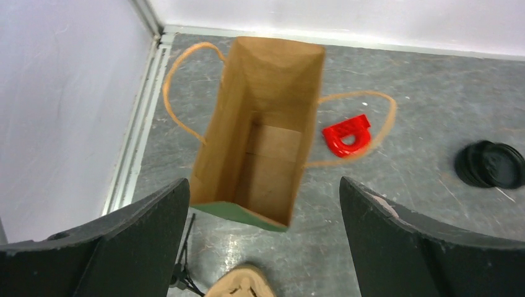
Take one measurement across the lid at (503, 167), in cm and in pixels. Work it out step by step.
True size ≈ 8.6 cm
Edge pixels: (503, 143), (503, 188)
Size in the image = 188 − 143 = 45 px
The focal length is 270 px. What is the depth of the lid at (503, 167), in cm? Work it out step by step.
Distance = focal length × true size ÷ size in the image = 270 × 8.6 ÷ 45 = 51.6 cm
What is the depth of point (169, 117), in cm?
59.0
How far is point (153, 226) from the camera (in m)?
0.10
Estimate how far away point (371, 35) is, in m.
0.63
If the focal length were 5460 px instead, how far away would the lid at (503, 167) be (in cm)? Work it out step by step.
Distance = focal length × true size ÷ size in the image = 5460 × 8.6 ÷ 45 = 1043.5 cm
